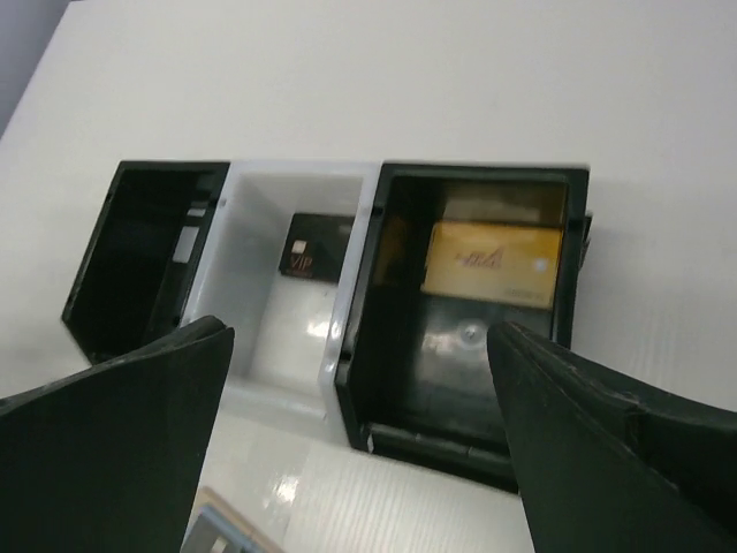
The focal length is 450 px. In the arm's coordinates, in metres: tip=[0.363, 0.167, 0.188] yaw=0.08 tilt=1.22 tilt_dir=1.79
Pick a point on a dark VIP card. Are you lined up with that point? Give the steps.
Dark VIP card: pixel (313, 254)
Where the gripper would land if lowered straight down: (451, 379)
Offset right in the image: about -0.104 m
Offset up in the image: about 0.102 m
Image right, in the arm's axes = (cos(yaw), sin(yaw)) = (cos(0.08), sin(0.08)) = (0.997, 0.080)
Image up, in the arm's axes = (-sin(yaw), cos(yaw)) = (-0.080, 0.997)
Move = offset right * image right + offset up * image up = -0.104 * (0.997, 0.080) + 0.102 * (-0.080, 0.997) = (-0.112, 0.093) m
Goal = tip + move = (0.363, 0.167) + (-0.112, 0.093) = (0.251, 0.260) m
Distance to move = sqrt((-0.112)^2 + 0.093^2) = 0.146 m
Lined up (within 0.02 m)? 0.146 >= 0.02, so no
